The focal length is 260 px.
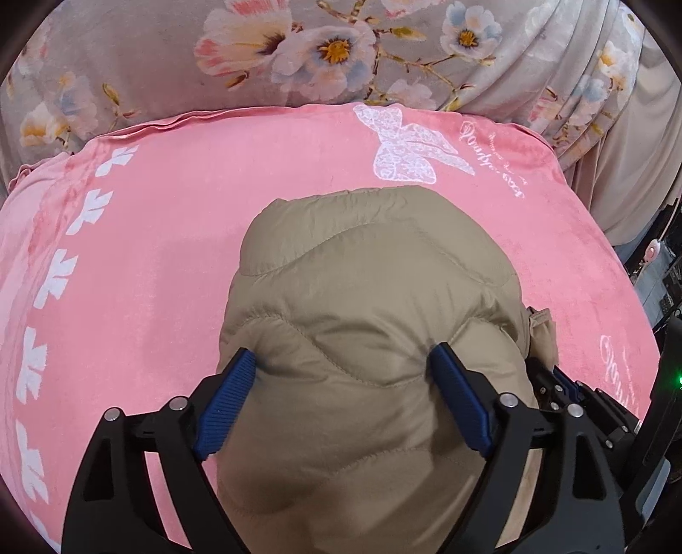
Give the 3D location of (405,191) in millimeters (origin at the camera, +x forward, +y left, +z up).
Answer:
(159, -42, 55)

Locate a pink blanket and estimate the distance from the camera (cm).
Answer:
(171,256), 26.8 cm

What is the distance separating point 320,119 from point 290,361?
48.7cm

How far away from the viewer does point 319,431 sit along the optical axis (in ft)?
0.309

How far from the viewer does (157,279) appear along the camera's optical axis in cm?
24.7

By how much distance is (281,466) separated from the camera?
89 mm

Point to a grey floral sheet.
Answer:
(299, 51)

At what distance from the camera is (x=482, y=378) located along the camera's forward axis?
81 millimetres

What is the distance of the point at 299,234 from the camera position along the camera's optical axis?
0.466ft

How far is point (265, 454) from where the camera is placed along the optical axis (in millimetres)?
93

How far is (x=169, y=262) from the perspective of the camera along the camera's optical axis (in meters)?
0.263

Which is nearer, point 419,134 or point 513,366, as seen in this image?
point 513,366

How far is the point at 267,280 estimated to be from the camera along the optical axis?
5.10 inches

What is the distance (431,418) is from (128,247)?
38.6cm

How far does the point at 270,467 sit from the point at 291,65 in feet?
1.846

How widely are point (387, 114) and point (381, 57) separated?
13.9 centimetres

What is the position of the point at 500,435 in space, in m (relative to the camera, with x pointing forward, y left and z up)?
(0.055, -0.047, -0.046)

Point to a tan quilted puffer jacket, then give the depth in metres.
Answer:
[362,277], 0.120 metres

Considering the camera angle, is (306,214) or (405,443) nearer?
(405,443)

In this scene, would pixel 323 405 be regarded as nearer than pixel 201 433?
No
